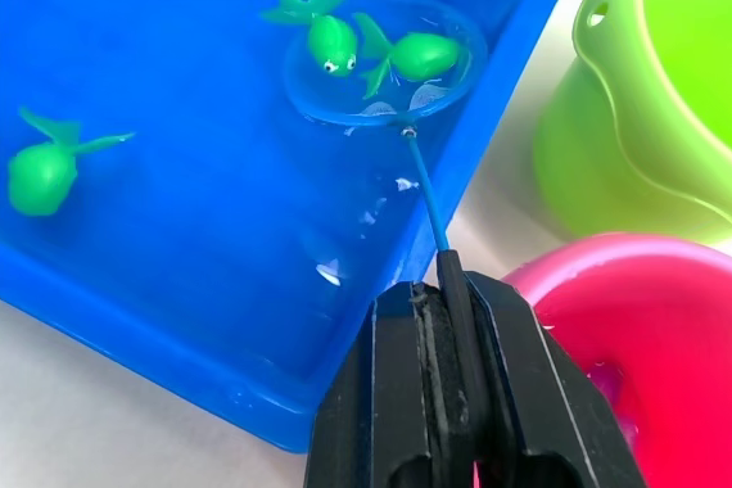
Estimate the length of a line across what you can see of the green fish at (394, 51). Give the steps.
True span ≈ 3.7 cm
Edges: (363, 56), (454, 42)
Span in pixels = √((454 − 363)² + (56 − 42)²) = 92 px
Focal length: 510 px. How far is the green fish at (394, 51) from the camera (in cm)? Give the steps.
Depth = focal length × true span ÷ span in pixels = 510 × 3.7 ÷ 92 = 20.5 cm
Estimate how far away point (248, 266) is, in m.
0.178
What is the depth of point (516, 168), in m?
0.208
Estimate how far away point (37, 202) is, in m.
0.159
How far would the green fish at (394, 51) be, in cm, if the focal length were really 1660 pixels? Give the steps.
Depth = focal length × true span ÷ span in pixels = 1660 × 3.7 ÷ 92 = 66.8 cm
